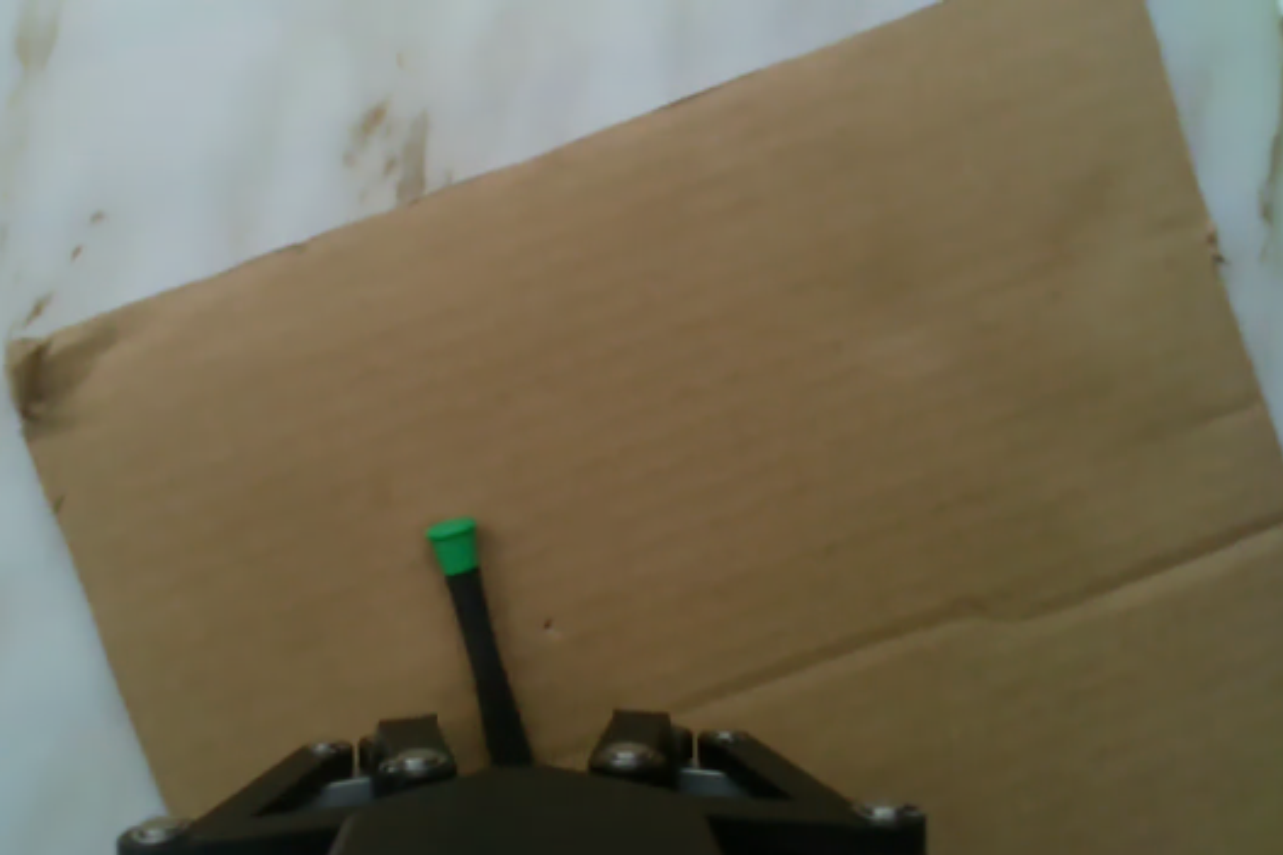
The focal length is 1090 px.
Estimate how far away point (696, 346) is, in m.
0.269
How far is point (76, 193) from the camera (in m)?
0.273
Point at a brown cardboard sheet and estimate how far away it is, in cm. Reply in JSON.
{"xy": [795, 350], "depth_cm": 26.9}
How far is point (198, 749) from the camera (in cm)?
26.9
